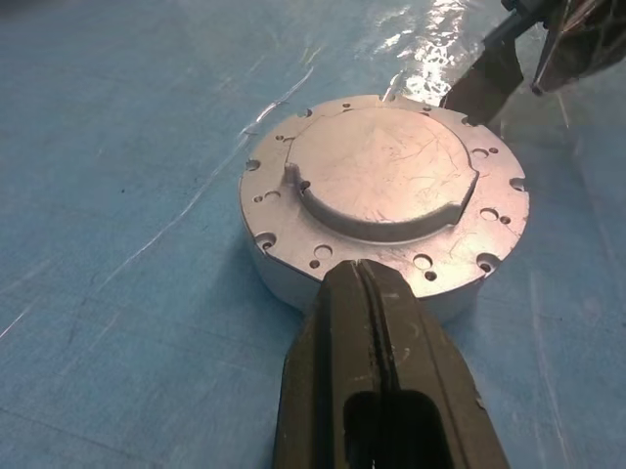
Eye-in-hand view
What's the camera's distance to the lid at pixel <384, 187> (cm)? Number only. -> 11.8
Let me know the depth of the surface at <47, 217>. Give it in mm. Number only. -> 166
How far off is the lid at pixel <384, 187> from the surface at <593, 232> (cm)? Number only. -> 10.5
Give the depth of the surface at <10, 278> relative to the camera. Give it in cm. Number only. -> 14.5
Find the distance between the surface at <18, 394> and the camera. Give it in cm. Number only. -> 11.7
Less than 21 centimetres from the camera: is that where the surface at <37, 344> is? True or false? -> true
